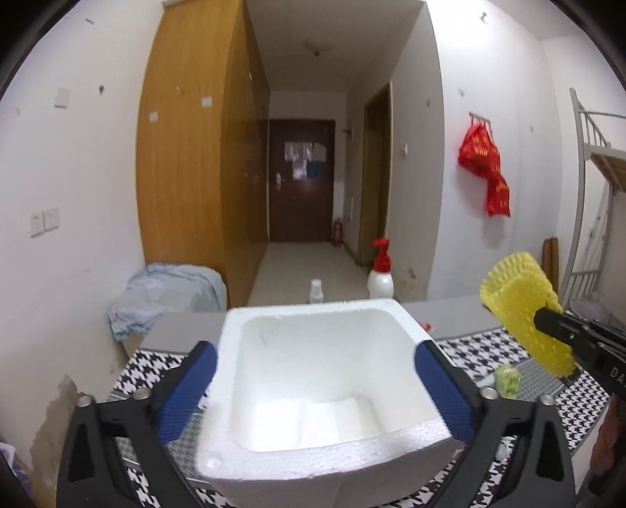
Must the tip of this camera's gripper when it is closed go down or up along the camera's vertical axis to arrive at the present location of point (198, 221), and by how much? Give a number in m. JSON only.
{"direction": "up", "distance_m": 0.326}

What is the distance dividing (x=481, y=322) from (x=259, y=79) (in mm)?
2869

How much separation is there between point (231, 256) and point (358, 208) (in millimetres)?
1906

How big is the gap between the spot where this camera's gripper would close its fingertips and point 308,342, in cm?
12.4

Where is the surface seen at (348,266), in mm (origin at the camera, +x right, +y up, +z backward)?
(413, 66, -2994)

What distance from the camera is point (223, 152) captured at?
3.957 feet

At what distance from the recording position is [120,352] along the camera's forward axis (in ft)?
3.109

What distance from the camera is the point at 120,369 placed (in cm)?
92.2

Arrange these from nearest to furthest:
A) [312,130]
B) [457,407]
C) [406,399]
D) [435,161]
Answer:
[457,407] → [406,399] → [435,161] → [312,130]

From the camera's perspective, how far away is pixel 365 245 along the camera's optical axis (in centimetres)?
291.3

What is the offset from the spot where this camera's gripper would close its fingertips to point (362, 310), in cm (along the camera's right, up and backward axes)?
(5.0, -0.4, -11.2)

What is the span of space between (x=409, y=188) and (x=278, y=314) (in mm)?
1726

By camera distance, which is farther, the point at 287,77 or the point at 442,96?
the point at 287,77

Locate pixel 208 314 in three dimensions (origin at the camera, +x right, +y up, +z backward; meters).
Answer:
(-0.246, -0.099, -0.513)

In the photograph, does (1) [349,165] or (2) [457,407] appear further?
(1) [349,165]

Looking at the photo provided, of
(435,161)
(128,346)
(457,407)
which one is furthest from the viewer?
(435,161)

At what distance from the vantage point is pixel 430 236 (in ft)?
4.570

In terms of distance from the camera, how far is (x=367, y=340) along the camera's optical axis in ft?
0.827

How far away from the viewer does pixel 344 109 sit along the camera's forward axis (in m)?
3.223

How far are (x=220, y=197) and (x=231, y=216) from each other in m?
0.270

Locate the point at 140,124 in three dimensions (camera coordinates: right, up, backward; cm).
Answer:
(-107.1, 90.6, -97.8)

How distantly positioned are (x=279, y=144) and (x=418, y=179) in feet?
8.675

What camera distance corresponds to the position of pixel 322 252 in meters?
3.523

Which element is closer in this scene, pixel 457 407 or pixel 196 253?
pixel 457 407

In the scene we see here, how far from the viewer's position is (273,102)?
309.4cm

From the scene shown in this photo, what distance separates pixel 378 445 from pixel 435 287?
1538 mm

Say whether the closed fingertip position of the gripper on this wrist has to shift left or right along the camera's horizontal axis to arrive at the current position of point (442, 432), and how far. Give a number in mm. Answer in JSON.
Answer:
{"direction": "right", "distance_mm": 74}
